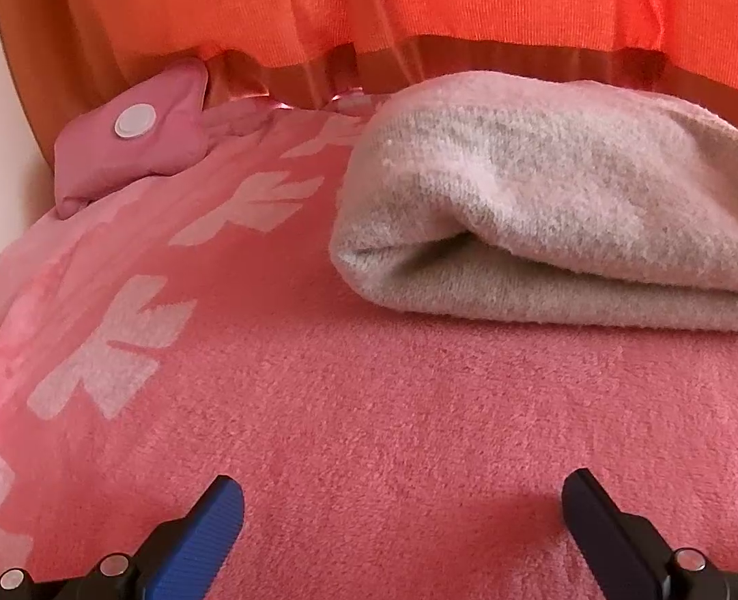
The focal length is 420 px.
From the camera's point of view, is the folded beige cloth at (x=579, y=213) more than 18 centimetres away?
No.
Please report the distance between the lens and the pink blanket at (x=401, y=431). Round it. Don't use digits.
Fourteen centimetres.
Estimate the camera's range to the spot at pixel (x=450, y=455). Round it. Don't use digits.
Thirteen centimetres.
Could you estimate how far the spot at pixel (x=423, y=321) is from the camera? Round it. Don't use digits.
Eighteen centimetres.
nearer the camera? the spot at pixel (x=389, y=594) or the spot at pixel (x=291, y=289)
The spot at pixel (x=389, y=594).
